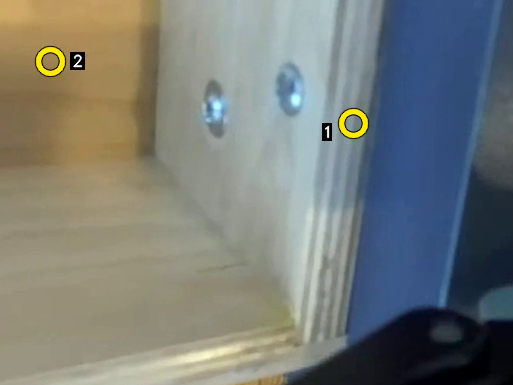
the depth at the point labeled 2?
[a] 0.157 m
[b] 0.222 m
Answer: b
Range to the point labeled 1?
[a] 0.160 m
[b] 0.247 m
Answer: a
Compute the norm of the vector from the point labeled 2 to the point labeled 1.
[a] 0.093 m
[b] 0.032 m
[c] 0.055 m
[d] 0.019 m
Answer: a
